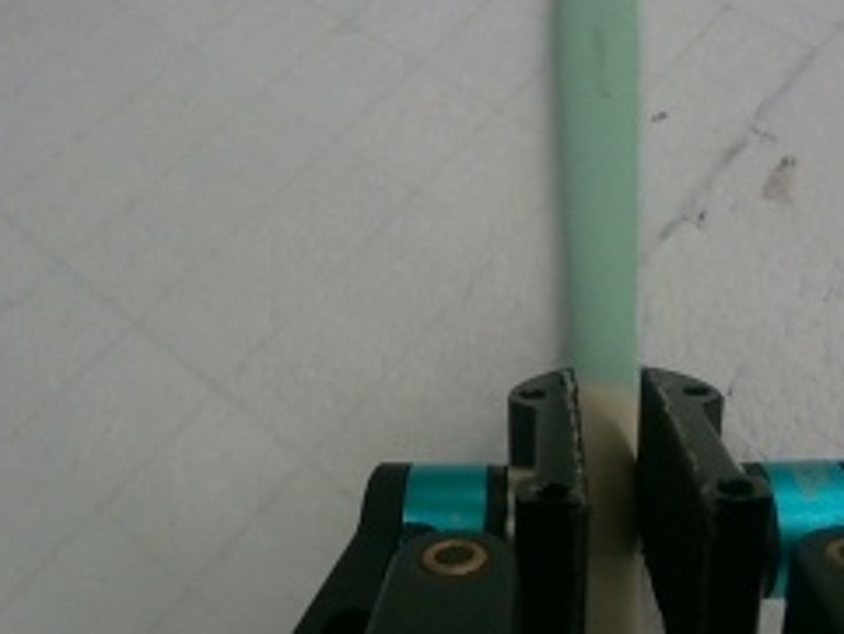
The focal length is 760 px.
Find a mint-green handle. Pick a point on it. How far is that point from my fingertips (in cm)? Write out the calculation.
Where the fingertips would meet: pixel (588, 453), depth: about 11.2 cm
Mint-green handle: pixel (597, 103), depth: about 14.1 cm
Ahead = object depth - fingertip depth = 14.1 - 11.2 = 2.9 cm
Right of the fingertips: about 0.4 cm
Down from the fingertips: about -6.3 cm
Total distance = sqrt(ahead^2 + right^2 + down^2) = sqrt(2.9^2 + 0.4^2 + (-6.3)^2) = 6.9 cm
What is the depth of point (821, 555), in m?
0.07
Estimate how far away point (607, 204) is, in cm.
13.2
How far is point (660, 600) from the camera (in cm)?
8.7
